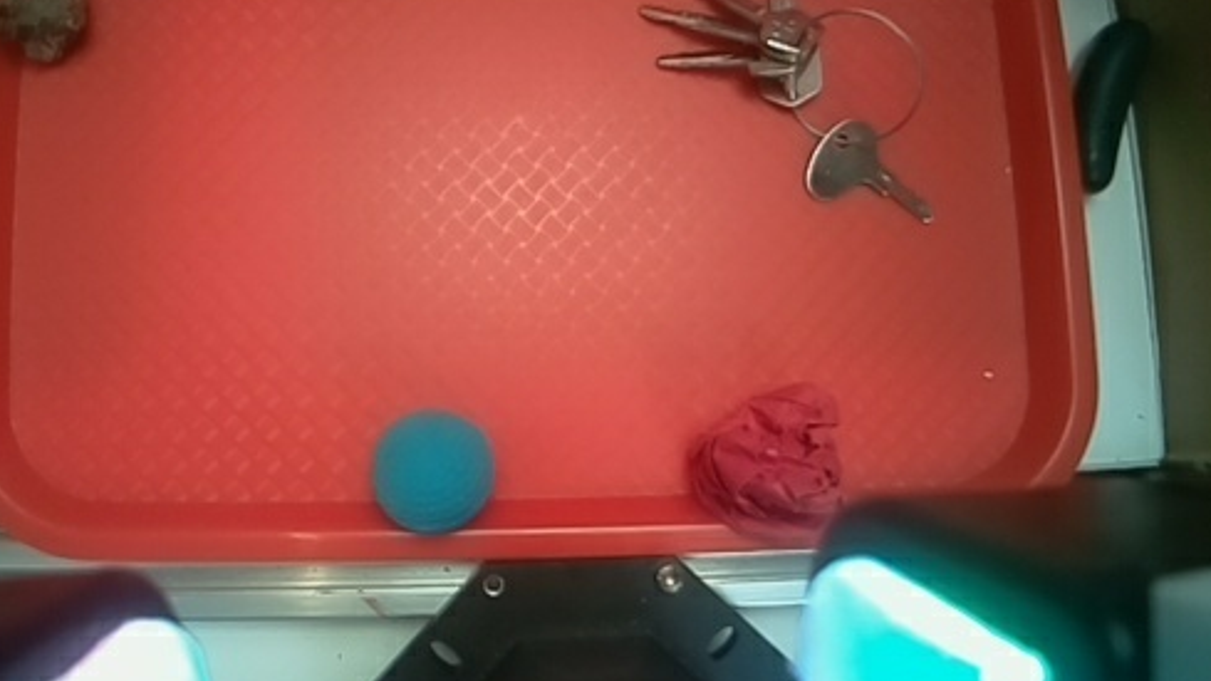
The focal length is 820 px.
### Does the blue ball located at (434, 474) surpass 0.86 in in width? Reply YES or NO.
YES

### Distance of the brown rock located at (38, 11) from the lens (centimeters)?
29.7 cm

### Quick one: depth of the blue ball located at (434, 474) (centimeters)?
27.0 cm

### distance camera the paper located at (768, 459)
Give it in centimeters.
27.7 cm

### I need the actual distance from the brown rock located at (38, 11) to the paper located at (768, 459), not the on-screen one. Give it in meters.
0.313 m

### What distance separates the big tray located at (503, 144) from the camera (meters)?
0.309 m

